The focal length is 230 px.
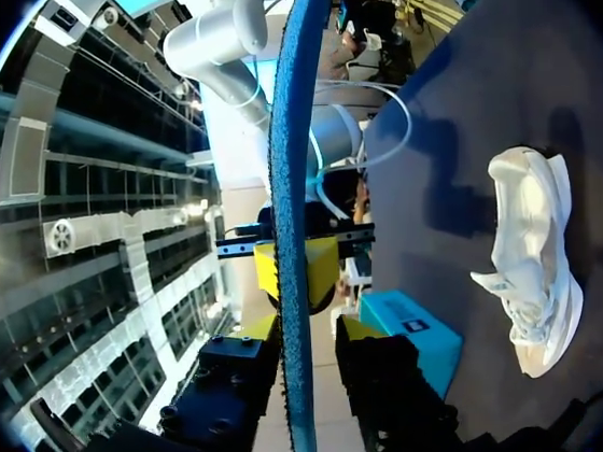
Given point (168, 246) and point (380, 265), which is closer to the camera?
point (380, 265)

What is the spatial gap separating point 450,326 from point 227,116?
1945 mm

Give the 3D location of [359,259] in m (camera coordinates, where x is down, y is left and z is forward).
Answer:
(0.283, -0.481, 1.850)

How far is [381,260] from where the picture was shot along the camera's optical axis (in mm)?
883

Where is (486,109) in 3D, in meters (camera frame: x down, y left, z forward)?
(-0.202, -0.312, 0.253)

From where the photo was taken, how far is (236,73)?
35.3cm

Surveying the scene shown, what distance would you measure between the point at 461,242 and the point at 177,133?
760.2 centimetres

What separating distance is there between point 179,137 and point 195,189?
1.926 metres

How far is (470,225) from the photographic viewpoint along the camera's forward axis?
1.149ft

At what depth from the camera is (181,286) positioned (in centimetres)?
585.1

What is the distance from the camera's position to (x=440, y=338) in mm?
368

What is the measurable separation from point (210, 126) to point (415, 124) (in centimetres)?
169.3

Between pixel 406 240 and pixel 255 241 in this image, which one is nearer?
pixel 255 241

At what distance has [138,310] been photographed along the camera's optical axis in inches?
164.85

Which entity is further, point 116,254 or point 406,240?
point 116,254

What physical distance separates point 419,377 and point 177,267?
24.762ft

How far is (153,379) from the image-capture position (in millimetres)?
4045

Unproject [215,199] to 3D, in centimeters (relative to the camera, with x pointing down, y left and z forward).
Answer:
(-90.2, 291.9, 736.2)

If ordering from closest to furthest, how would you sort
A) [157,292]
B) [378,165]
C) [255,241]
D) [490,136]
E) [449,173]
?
1. [255,241]
2. [490,136]
3. [449,173]
4. [378,165]
5. [157,292]

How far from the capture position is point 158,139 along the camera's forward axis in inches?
206.54

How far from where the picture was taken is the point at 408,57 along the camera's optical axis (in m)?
1.516

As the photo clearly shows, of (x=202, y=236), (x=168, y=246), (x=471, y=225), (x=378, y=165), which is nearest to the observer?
(x=471, y=225)

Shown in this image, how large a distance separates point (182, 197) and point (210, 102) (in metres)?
5.984
